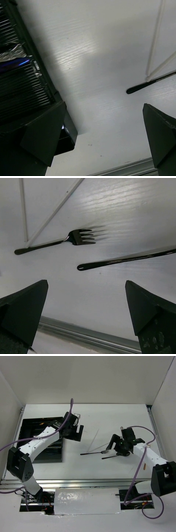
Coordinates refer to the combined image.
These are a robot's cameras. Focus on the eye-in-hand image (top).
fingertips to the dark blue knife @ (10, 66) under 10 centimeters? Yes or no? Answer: No.
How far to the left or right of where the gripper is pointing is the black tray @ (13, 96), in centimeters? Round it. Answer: Left: 18 centimeters.
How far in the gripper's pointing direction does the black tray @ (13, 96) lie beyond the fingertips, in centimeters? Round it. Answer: About 9 centimeters.
